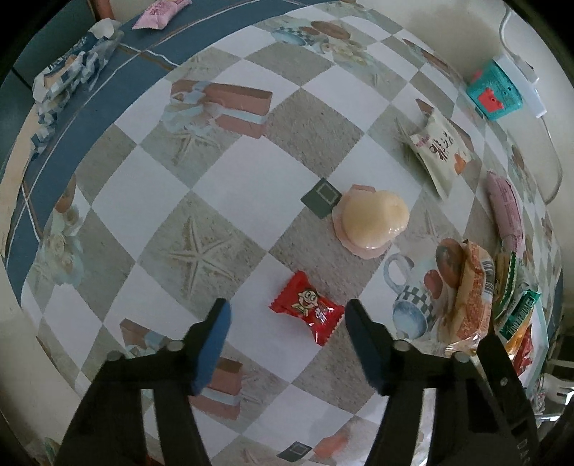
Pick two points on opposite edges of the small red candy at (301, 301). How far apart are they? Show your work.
Physical size ≈ 4.0 cm
Edge pixels: (283, 287), (335, 328)
Apparent size = sqrt((335 - 283)^2 + (328 - 287)^2) = 66 px
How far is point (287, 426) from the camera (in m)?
0.124
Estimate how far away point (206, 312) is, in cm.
12.7
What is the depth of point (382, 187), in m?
0.150
